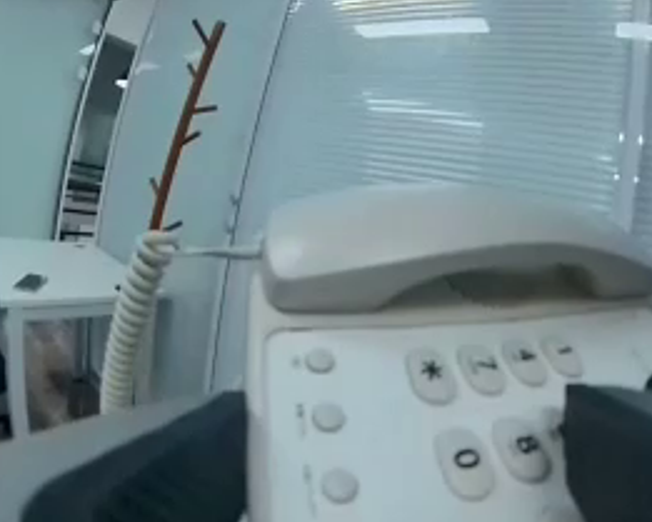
Going by depth from the camera, is pixel (258, 203) the nearer one relative to pixel (146, 365)? Write 1 for yes and 0 for no.
1
Tell me the distance from the viewpoint to pixel (71, 141).
Roughly 2.47 m
If I'm looking through this camera, how far away is pixel (158, 138)?
Roughly 1.62 m
In terms of depth, which comes first from the camera: pixel (56, 58) or pixel (208, 183)?
Pixel (208, 183)
Estimate depth: pixel (68, 191).
Roughly 2.68 m
I want to know how far pixel (208, 183) is from pixel (68, 191).
Roughly 2.04 m
